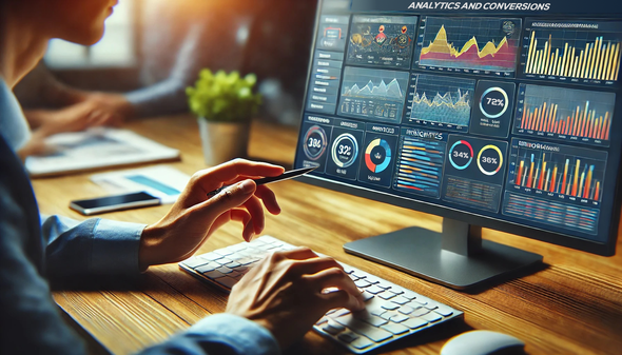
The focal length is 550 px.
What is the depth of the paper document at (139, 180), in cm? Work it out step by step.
Edge pixels: (92, 174), (178, 197)
Physical span across the line of sight ≈ 23.9 cm
Span in the image = √((178 − 92)² + (197 − 174)²) = 89 px
Distance = focal length × physical span / span in the image = 550 × 23.9 / 89 = 147.7 cm
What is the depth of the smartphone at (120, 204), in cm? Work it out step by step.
Edge pixels: (72, 209), (157, 197)
Physical span across the line of sight ≈ 19.9 cm
Span in the image = √((157 − 72)² + (209 − 197)²) = 86 px
Distance = focal length × physical span / span in the image = 550 × 19.9 / 86 = 127.3 cm
